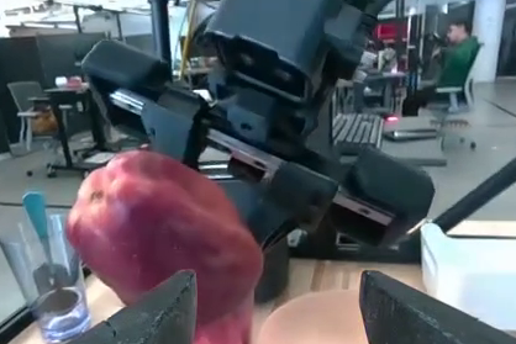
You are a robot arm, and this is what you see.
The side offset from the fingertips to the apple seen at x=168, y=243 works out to 1.4 inches to the left.
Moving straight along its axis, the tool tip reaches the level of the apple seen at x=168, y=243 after 1.2 inches.
